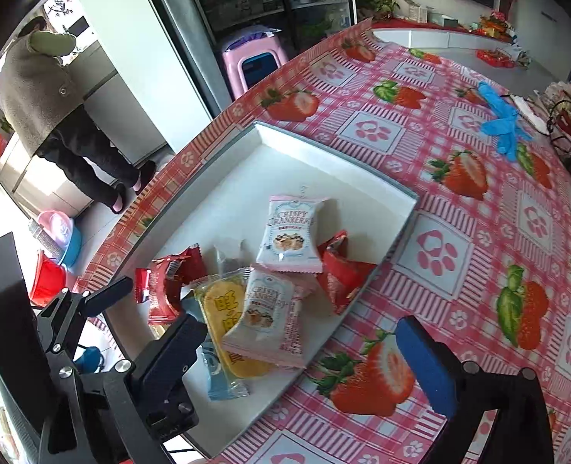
Which is more close to camera, the pink stool at [255, 60] or the cranberry packet at [266, 316]? Tell me briefly.
Going with the cranberry packet.
How far away from the viewer does the tray at [247, 165] sit? Tell me briefly.
Approximately 27.9 cm.
What is the Euclidean distance between the pink stool at [255, 60] and the cranberry packet at [266, 316]? Tell me briefly.
Looks like 119.7 cm.
If I'm looking through this camera, how far away is the yellow packet at [227, 316]? Tell me briefly.
Somewhere near 16.9 cm.
Farther one, the surface at [173, 103] or the pink strawberry tablecloth at [466, 234]? Tell me briefly.
I think the surface at [173, 103].
distance from camera to the surface at [154, 355]? Tell me briefly.
It's about 6.9 cm away.
Farther one, the surface at [98, 305] or the surface at [137, 73]? Tell me briefly.
Farther: the surface at [137, 73]
